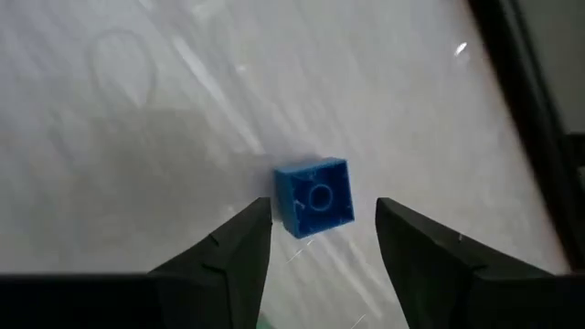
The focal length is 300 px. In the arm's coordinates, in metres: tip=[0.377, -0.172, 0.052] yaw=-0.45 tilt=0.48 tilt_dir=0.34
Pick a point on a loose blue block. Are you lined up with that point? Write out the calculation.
Loose blue block: pixel (313, 197)
Going straight down, the gripper lands at: (290, 203)
Error right in the picture ≈ 0.013 m
Error up in the picture ≈ 0.002 m
Picture right, in the arm's axes = (cos(yaw), sin(yaw)) = (cos(-0.45), sin(-0.45)) = (0.900, -0.435)
Picture up, in the arm's axes = (-sin(yaw), cos(yaw)) = (0.435, 0.900)
Move = error right × picture right + error up × picture up = 0.013 × (0.900, -0.435) + 0.002 × (0.435, 0.900) = (0.013, -0.004) m
Goal = tip + move = (0.377, -0.172) + (0.013, -0.004) = (0.390, -0.176) m
Length of the move = √(0.013² + (-0.004)²) = 0.014 m
Lined up (within 0.02 m)? 0.014 < 0.02, so yes
